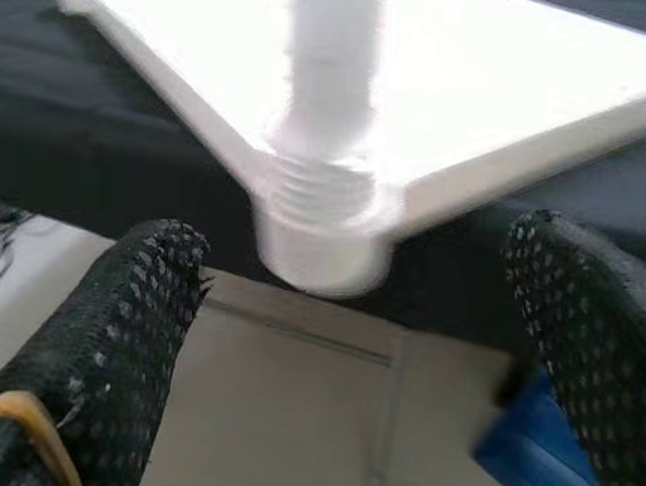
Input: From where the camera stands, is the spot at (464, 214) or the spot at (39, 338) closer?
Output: The spot at (39, 338).
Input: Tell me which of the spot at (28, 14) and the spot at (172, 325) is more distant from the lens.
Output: The spot at (28, 14).
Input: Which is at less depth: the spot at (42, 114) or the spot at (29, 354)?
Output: The spot at (29, 354).
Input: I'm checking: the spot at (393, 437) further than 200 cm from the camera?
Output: Nope.
